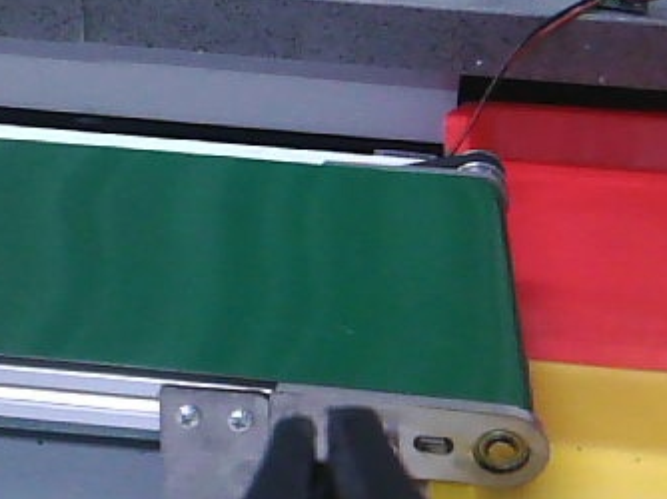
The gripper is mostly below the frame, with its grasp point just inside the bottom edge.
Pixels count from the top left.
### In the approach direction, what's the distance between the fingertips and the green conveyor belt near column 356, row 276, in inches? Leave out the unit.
8.6

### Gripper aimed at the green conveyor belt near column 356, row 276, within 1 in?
no

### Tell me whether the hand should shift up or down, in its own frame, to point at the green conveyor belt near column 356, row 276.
down

